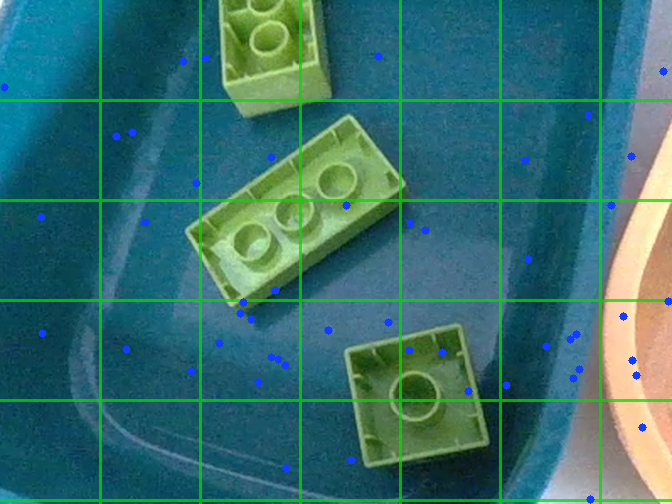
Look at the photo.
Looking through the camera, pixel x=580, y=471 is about 17.6 cm away.
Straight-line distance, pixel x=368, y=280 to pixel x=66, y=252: 9.7 cm.
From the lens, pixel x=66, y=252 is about 21.1 cm away.
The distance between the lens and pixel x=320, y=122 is 22.9 cm.
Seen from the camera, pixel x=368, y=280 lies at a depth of 20.5 cm.
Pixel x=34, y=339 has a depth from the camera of 19.9 cm.
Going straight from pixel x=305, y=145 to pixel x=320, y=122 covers 2.3 cm.
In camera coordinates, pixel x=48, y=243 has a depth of 20.4 cm.
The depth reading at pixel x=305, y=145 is 20.9 cm.
